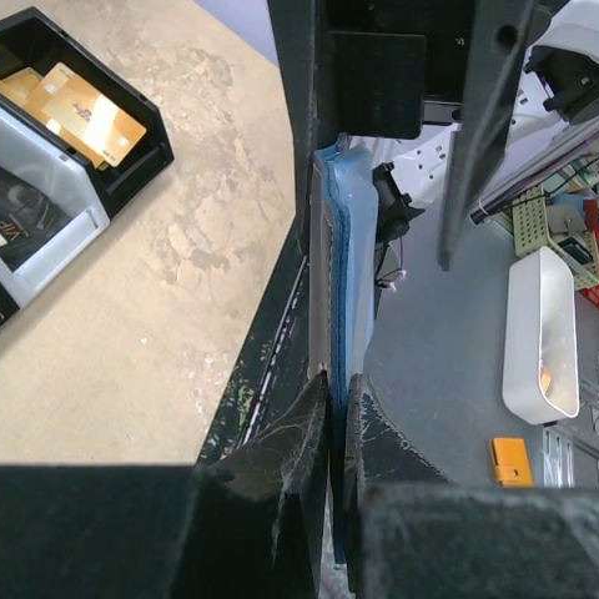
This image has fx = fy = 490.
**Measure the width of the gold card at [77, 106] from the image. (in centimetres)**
~5.1 cm

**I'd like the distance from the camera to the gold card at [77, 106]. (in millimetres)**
~502 mm

